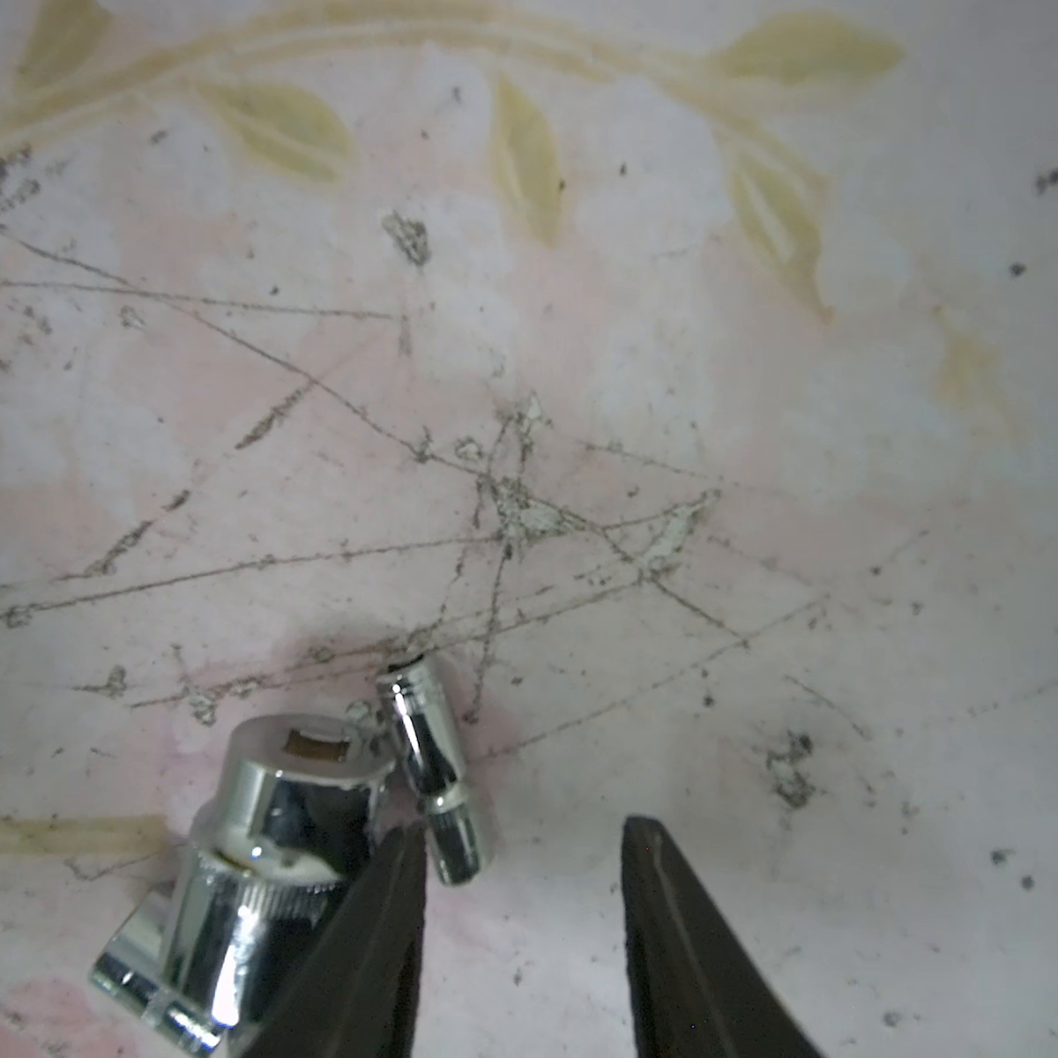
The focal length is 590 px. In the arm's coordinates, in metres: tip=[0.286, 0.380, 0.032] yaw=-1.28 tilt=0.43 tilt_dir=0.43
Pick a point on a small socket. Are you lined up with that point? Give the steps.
Small socket: at (435, 779)
Going straight down, the gripper lands at: (527, 803)
Offset right in the image: about -0.016 m
Offset up in the image: about 0.007 m
Image right, in the arm's axes = (cos(yaw), sin(yaw)) = (cos(-1.28), sin(-1.28)) = (0.287, -0.958)
Image up, in the arm's axes = (-sin(yaw), cos(yaw)) = (0.958, 0.287)
Move = offset right * image right + offset up * image up = -0.016 * (0.287, -0.958) + 0.007 * (0.958, 0.287) = (0.002, 0.017) m
New position = tip + move = (0.286, 0.380) + (0.002, 0.017) = (0.288, 0.397) m
Length of the move = sqrt(0.002^2 + 0.017^2) = 0.017 m
Lined up (within 0.02 m)? 0.017 < 0.02, so yes
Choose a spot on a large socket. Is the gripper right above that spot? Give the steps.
Large socket: at (267, 852)
Going straight down, the gripper lands at: (527, 803)
Offset right in the image: about -0.040 m
Offset up in the image: about 0.002 m
Image right, in the arm's axes = (cos(yaw), sin(yaw)) = (cos(-1.28), sin(-1.28)) = (0.287, -0.958)
Image up, in the arm's axes = (-sin(yaw), cos(yaw)) = (0.958, 0.287)
Move = offset right * image right + offset up * image up = -0.040 * (0.287, -0.958) + 0.002 * (0.958, 0.287) = (-0.010, 0.039) m
New position = tip + move = (0.286, 0.380) + (-0.010, 0.039) = (0.276, 0.419) m
Length of the move = sqrt((-0.010)^2 + 0.039^2) = 0.040 m
Lined up (within 0.02 m)? 0.040 >= 0.02, so no
